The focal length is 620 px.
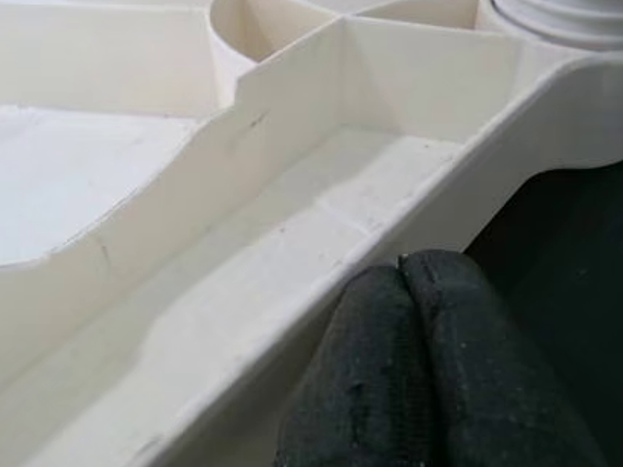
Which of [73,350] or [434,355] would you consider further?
[73,350]

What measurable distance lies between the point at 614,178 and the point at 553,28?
0.151 feet

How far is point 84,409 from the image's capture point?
0.119 m

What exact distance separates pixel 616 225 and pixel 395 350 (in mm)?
109

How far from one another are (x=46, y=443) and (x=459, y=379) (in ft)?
0.275

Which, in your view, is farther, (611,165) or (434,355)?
(611,165)

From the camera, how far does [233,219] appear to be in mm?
153

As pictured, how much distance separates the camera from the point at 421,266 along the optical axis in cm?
8.3

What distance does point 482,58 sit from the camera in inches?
6.03

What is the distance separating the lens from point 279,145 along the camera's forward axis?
15.9cm

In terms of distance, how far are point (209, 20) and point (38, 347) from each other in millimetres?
92

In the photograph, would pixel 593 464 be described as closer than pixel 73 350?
Yes

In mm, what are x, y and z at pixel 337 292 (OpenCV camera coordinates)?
(4, 9, 91)

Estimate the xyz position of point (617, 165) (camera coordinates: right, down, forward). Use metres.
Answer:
(0.086, -0.019, 0.167)

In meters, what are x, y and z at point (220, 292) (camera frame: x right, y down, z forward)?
(-0.020, 0.013, 0.137)

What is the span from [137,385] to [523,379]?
8.1cm

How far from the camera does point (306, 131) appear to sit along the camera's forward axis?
16.3 centimetres

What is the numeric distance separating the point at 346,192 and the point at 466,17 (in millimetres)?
63

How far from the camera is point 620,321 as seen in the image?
131 millimetres

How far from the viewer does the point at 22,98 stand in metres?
0.203

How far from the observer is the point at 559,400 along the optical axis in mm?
62

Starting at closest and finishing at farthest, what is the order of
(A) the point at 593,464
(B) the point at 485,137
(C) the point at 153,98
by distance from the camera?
(A) the point at 593,464 → (B) the point at 485,137 → (C) the point at 153,98

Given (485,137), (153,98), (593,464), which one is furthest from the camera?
(153,98)
